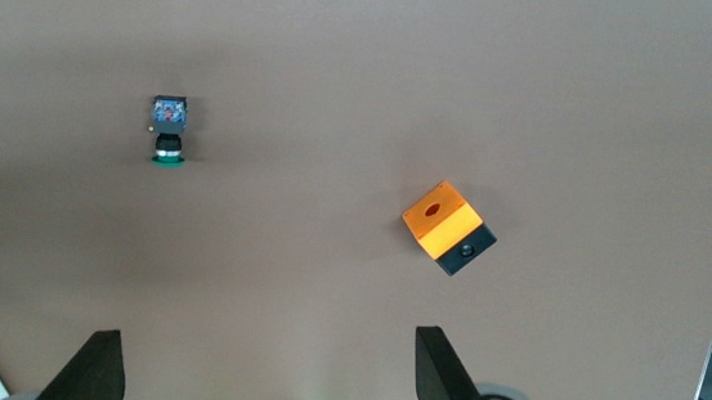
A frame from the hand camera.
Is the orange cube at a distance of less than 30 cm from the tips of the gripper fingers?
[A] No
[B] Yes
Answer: A
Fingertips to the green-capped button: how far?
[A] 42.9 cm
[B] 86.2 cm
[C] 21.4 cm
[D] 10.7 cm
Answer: A
